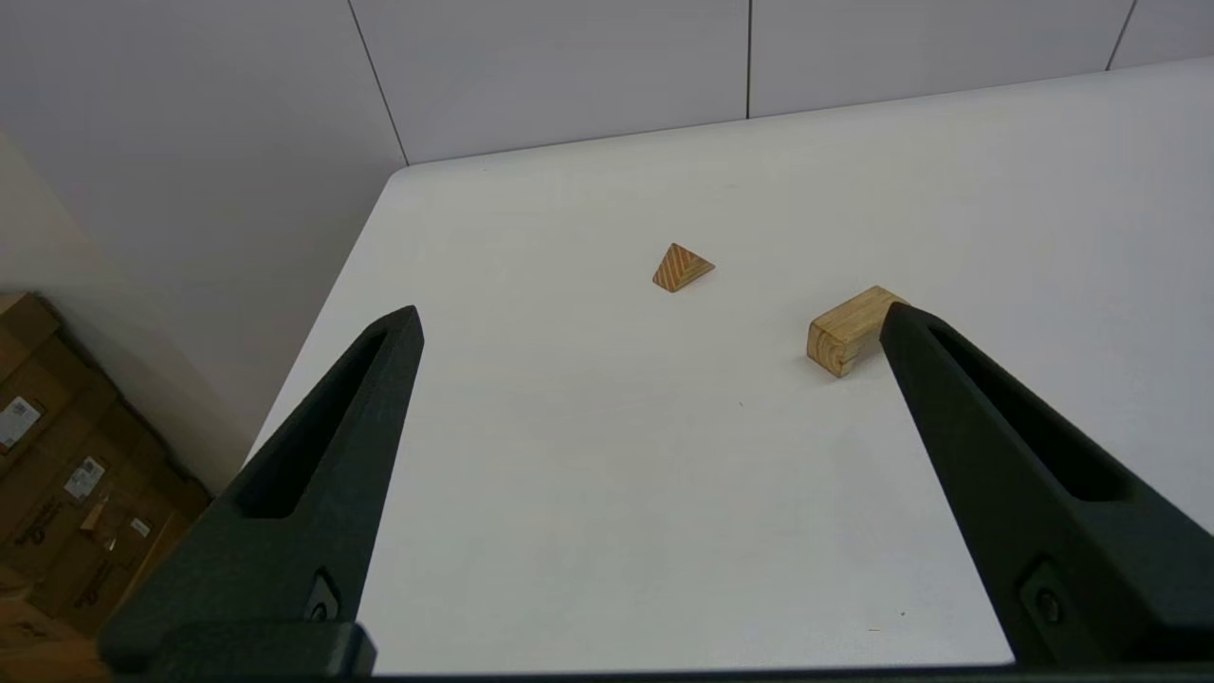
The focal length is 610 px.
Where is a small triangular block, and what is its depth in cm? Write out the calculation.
Pixel: (681, 267)
Endpoints: (671, 292), (694, 253)
Span in pixels = √((694 − 671)² + (292 − 253)²) = 45 px
Real span ≈ 3.6 cm
Distance from the camera = focal length × real span ÷ span in pixels = 610 × 3.6 ÷ 45 = 48.8 cm
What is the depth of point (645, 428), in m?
0.37
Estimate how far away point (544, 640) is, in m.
0.28
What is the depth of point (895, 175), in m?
0.57
